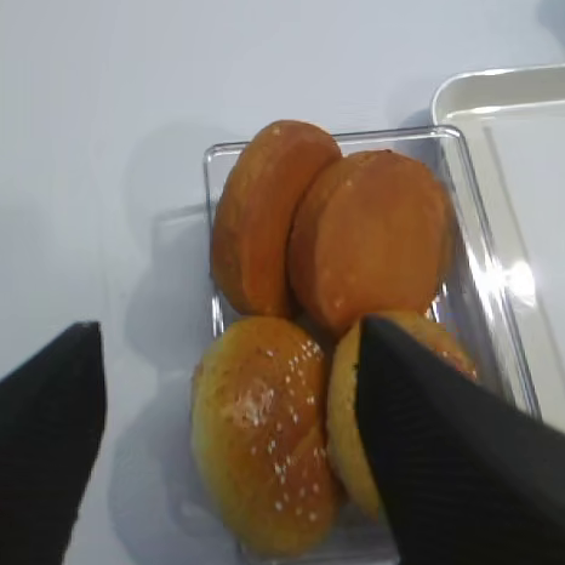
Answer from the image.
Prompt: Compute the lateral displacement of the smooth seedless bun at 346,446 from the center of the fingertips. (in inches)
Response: 1.9 inches right

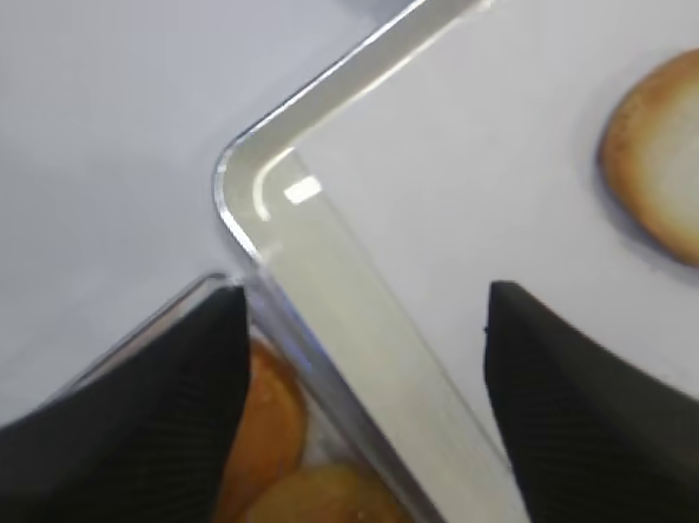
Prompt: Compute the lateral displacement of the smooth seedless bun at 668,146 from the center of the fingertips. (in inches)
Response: 5.3 inches right

